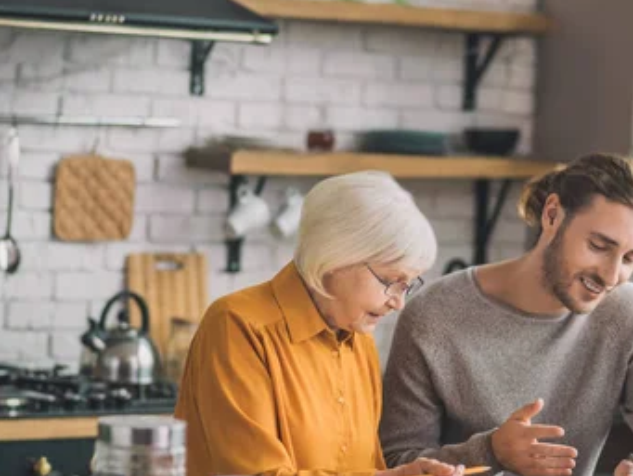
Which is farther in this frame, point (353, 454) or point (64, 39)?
point (64, 39)

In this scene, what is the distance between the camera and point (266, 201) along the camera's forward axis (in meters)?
5.28

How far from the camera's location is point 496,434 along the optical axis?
315cm

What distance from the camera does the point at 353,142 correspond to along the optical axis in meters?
5.39

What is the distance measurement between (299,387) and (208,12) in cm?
176

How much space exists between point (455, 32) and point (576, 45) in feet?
1.22

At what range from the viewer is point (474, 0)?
18.3 ft

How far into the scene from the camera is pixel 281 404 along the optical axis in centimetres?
306

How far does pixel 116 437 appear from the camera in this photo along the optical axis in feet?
7.42

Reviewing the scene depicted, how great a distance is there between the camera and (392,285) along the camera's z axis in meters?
3.06

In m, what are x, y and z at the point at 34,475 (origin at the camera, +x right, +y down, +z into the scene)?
(-0.67, 0.56, 4.29)

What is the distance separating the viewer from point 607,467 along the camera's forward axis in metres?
5.20

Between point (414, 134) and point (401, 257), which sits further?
point (414, 134)

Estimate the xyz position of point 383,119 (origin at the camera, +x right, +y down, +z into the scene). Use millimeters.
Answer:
(201, -354, 5440)

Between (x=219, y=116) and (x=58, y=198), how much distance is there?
1.78 ft

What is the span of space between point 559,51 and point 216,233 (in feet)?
4.09

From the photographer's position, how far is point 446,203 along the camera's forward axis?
18.3ft

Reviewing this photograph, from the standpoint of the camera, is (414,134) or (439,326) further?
(414,134)

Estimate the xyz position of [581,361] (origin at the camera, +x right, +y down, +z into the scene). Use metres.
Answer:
(0.52, 0.24, 3.54)

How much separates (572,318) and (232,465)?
909 mm

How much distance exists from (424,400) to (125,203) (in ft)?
5.88
